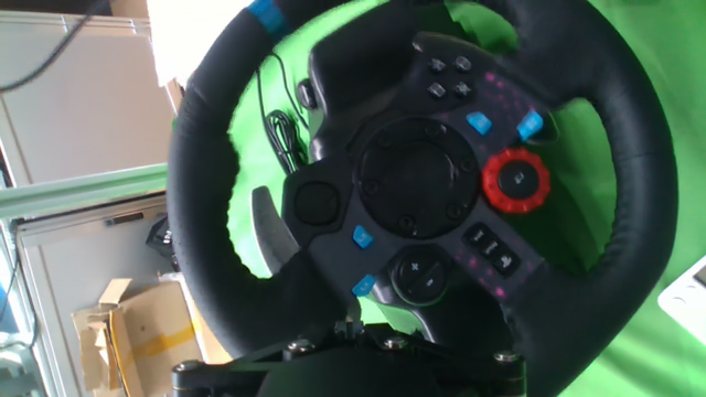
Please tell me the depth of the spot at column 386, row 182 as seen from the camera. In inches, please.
approximately 11.0 in
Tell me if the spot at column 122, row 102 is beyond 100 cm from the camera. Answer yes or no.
yes
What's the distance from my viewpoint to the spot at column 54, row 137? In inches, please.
approximately 72.4 in
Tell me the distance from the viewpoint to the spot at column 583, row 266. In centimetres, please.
approximately 38.2 cm
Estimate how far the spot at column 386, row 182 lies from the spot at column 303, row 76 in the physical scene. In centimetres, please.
approximately 29.9 cm
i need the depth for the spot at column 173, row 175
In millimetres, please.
approximately 263 mm
